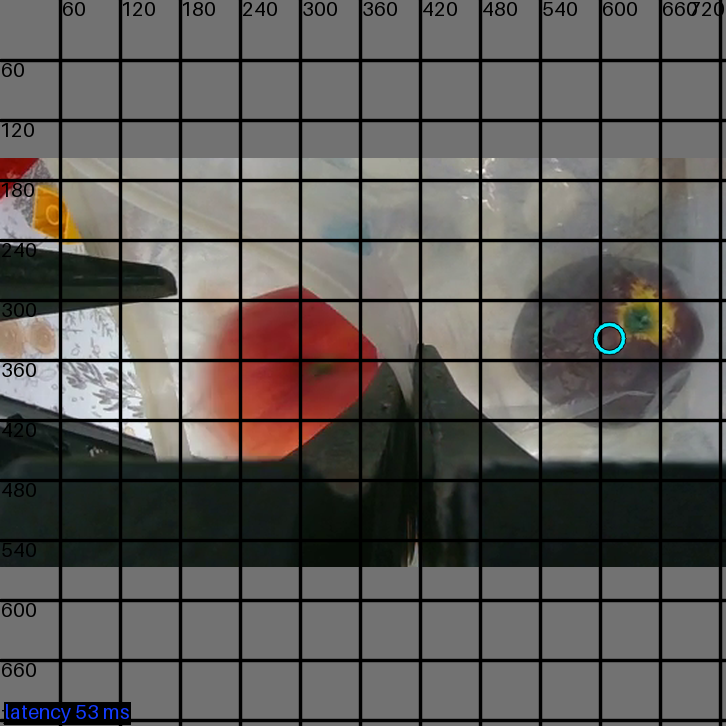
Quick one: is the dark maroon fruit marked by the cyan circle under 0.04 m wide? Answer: Nope
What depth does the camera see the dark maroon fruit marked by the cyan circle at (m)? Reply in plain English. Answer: Looking through the camera, the dark maroon fruit marked by the cyan circle is about 0.283 m away.
